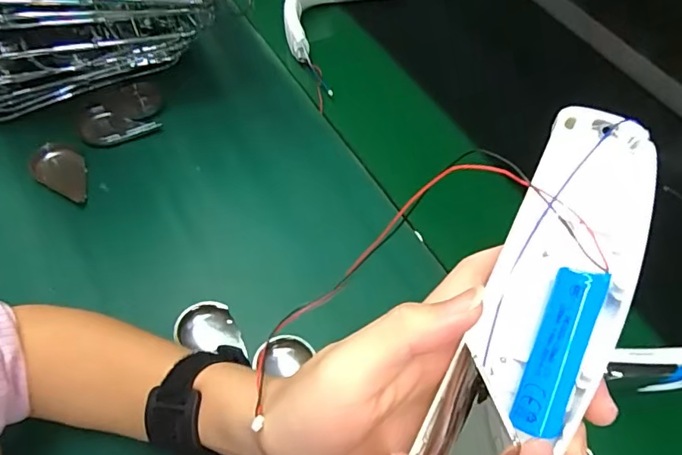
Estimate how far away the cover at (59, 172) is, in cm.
50.6
